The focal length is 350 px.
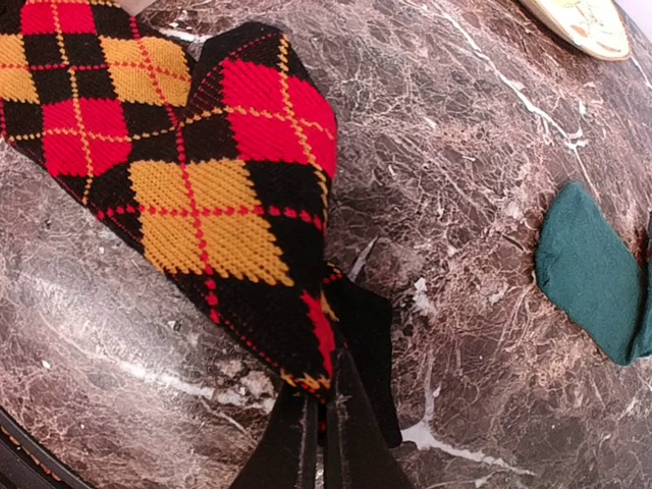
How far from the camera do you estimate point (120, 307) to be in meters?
0.14

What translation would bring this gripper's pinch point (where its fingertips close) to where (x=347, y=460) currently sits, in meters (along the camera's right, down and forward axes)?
(0.004, 0.002, -0.036)

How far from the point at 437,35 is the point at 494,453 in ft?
0.85

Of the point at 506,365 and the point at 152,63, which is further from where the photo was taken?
the point at 506,365

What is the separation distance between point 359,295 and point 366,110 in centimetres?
9.6

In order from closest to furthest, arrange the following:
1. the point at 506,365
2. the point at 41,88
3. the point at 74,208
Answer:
the point at 41,88 < the point at 74,208 < the point at 506,365

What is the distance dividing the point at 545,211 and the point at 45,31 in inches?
11.72

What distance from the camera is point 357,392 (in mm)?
60

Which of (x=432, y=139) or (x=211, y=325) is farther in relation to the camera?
(x=432, y=139)

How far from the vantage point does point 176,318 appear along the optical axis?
141 mm

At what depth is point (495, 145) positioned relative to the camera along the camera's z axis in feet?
0.60

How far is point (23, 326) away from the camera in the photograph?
0.412 ft

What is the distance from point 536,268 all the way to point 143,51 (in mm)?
233

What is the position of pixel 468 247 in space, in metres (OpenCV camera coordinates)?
(0.079, 0.001, 0.169)

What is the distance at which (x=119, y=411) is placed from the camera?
0.13 meters

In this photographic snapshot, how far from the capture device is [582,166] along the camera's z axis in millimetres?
197

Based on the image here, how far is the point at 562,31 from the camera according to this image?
19.1 cm

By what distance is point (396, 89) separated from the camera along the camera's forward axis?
6.96 inches

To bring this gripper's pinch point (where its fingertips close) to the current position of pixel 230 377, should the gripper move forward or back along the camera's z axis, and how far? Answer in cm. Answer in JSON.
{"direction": "forward", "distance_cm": 6.0}

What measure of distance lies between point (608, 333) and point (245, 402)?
0.23 meters

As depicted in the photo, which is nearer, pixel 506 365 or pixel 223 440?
pixel 223 440

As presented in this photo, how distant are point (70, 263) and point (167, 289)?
51 millimetres

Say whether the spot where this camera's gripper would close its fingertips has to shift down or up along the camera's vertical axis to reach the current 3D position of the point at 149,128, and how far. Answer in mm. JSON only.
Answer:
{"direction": "up", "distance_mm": 77}

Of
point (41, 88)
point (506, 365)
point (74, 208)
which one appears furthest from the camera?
point (506, 365)

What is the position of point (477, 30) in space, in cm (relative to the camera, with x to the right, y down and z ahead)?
(11.6, -15.4, 19.9)

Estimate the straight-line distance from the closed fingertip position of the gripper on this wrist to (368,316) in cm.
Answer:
6.5

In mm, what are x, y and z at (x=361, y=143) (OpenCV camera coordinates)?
(23, -51, 168)
